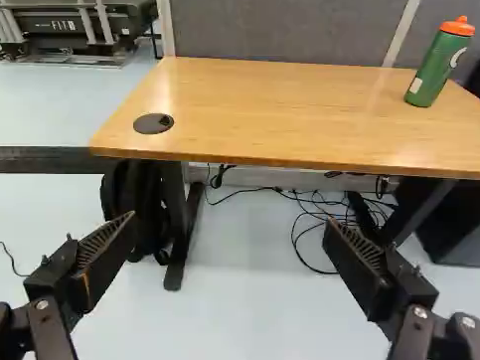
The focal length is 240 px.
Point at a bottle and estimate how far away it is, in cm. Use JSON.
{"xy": [438, 67], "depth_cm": 57.9}
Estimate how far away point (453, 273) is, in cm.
97.2
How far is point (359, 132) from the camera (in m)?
0.552
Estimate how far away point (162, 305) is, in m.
0.902
